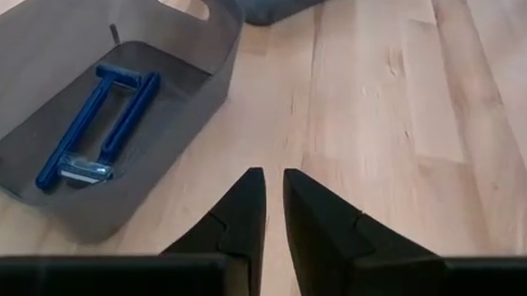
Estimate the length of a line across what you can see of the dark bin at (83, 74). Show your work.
Actual size: about 15.1 cm
Edges: (6, 12), (180, 152)
Size in the image = sqrt((180 - 6)^2 + (152 - 12)^2) = 223 px
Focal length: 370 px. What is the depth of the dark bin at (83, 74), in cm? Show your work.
Distance = focal length * actual size / size in the image = 370 * 15.1 / 223 = 25.1 cm
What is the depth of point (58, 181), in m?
0.26
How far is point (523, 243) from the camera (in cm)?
25.7
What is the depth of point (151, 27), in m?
0.34
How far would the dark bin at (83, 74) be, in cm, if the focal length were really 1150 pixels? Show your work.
Distance = focal length * actual size / size in the image = 1150 * 15.1 / 223 = 77.9 cm
